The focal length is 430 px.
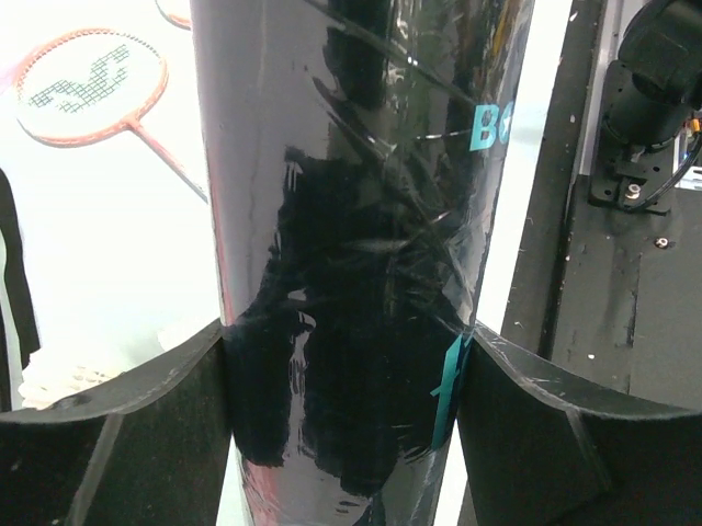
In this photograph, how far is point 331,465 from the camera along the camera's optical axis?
0.11 metres

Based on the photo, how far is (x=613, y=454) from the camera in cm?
5.9

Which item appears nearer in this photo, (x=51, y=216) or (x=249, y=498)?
(x=249, y=498)

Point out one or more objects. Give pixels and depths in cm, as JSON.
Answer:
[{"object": "long black tube", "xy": [351, 219], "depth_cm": 8.4}]

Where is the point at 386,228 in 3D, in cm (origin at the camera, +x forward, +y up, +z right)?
(8.4, 0.7, 0.6)

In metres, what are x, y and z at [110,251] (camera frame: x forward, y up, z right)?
(0.440, 0.015, -0.253)

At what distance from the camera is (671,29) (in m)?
0.32

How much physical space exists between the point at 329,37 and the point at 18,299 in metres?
0.49

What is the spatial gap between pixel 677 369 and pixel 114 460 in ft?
1.29

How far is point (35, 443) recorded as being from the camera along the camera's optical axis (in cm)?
5.1

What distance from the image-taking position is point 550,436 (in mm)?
78

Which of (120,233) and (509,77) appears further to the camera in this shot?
(120,233)

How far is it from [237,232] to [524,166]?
0.41m

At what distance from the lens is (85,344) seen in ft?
1.30

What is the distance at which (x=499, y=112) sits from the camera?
8.7 cm

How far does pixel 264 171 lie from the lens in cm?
8.4

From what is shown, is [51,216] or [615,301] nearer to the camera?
[615,301]

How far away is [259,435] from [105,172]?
48.4 centimetres
